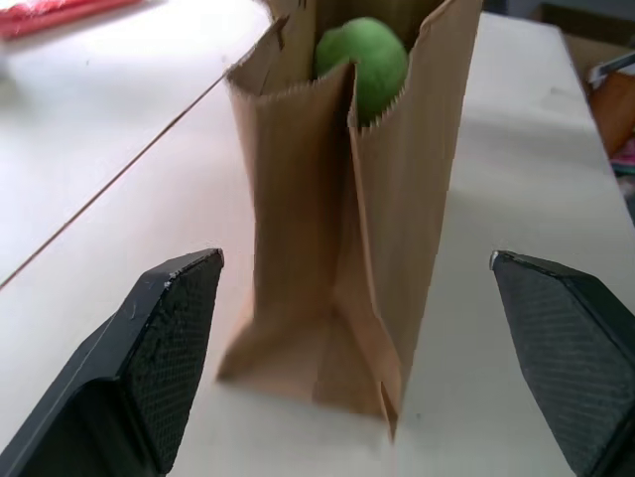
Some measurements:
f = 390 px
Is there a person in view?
no

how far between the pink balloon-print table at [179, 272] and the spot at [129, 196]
The camera can't see the pink balloon-print table from here.

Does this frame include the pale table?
yes

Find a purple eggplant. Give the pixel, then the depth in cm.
I don't see a purple eggplant.

